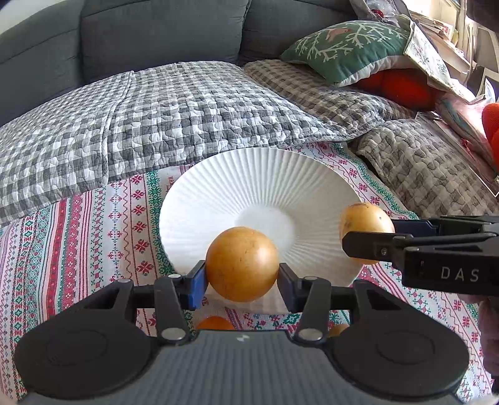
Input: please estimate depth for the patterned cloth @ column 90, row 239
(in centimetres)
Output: Approximately 23.5 centimetres.
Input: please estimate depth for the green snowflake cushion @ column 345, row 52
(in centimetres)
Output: Approximately 37.8 centimetres.
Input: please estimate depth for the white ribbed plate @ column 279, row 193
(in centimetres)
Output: Approximately 27.8 centimetres.
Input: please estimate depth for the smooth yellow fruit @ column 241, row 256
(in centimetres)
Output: Approximately 12.8 centimetres.
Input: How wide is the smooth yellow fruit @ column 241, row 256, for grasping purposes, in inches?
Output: Approximately 1.7 inches.
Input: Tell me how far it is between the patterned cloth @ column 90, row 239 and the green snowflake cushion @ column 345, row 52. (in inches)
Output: Approximately 22.6 inches.
